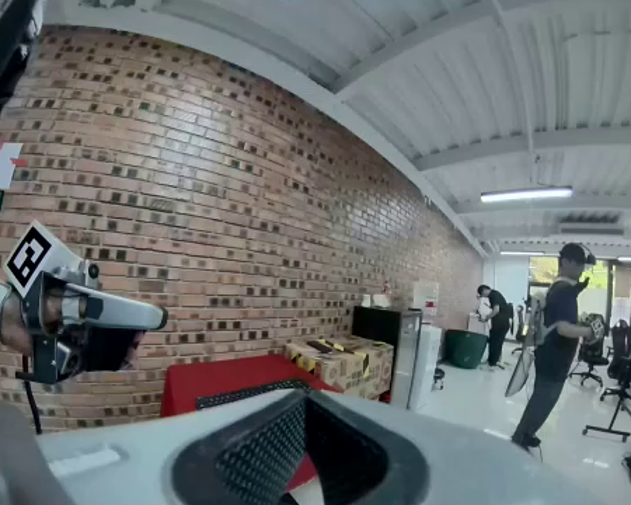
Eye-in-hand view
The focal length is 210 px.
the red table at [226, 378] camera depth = 0.77 m
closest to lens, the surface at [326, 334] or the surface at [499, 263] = The surface at [326, 334]
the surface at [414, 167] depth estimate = 2.46 m
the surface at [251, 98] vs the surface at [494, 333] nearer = The surface at [251, 98]
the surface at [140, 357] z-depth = 0.70 m
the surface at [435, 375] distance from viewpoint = 2.10 m
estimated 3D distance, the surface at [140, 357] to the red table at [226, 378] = 0.41 m
